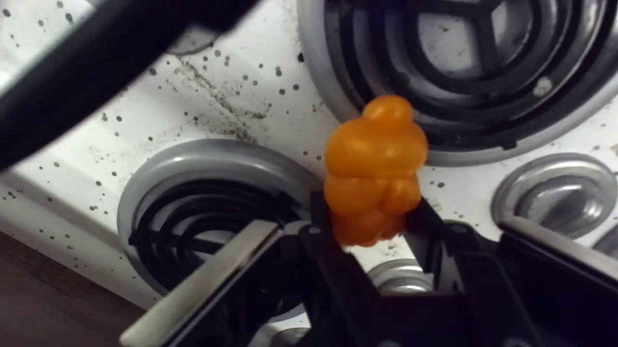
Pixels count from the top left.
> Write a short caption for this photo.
A black gripper holds a shiny orange toy-like object above a speckled white surface.
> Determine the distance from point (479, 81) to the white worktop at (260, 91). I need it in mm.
~92 mm
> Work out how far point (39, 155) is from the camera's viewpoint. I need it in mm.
~198 mm
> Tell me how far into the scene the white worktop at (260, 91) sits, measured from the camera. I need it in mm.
~165 mm
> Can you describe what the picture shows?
It is a close view from a gripper with a lumpy orange object between its fingers, over a dirty white surface with round grey-rimmed fittings that have black rings inside, like stove burners.
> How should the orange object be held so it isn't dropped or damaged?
Grip it gently but firmly by its sides.
